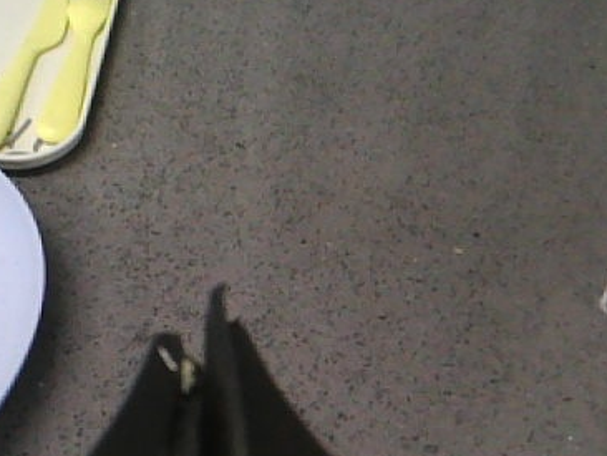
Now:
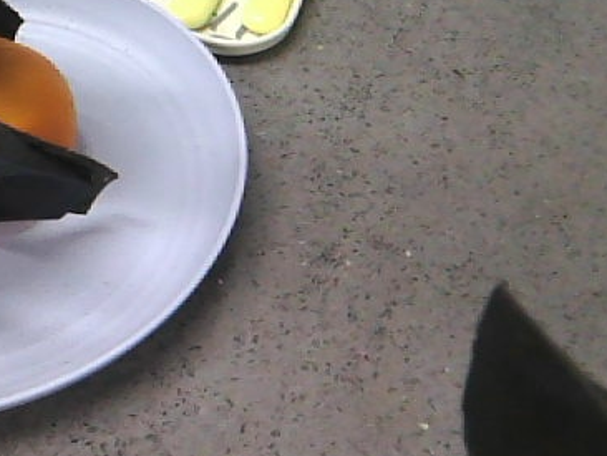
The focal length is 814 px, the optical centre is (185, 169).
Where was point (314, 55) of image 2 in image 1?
[109, 153]
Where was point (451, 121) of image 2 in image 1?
[239, 189]
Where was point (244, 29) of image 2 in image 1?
[40, 141]
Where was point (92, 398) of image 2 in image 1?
out of view
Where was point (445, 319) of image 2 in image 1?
hidden
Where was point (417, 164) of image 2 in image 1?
[213, 235]
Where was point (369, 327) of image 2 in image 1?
hidden
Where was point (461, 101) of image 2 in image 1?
[246, 170]
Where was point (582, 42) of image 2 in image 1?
[343, 98]
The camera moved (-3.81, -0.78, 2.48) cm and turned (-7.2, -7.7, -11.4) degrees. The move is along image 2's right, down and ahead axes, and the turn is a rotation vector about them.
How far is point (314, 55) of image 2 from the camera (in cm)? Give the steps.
Same point in image 1: (109, 153)
Lens distortion: small
Corrected for the turn = (109, 153) rotated by (7.2, 7.7, 11.4) degrees = (233, 47)
Parallax in x = 233 - 314 = -81 px
Pixels from centre = 233 - 185 = 48 px
Depth = (focal length * move right - pixels from centre * move ahead) / parallax = (814 * (-3.81) - 48 * 2.48) / (-81) = (-3101.34 - 119.04) / (-81) = -3220.38 / (-81) = 39.8 cm
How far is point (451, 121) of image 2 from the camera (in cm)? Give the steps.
Same point in image 1: (239, 189)
Lens distortion: small
Corrected for the turn = (239, 189) rotated by (7.2, 7.7, 11.4) degrees = (356, 108)
Parallax in x = 356 - 451 = -95 px
Pixels from centre = 356 - 185 = 171 px
Depth = (focal length * move right - pixels from centre * move ahead) / parallax = (814 * (-3.81) - 171 * 2.48) / (-95) = (-3101.34 - 424.08) / (-95) = -3525.42 / (-95) = 37.1 cm
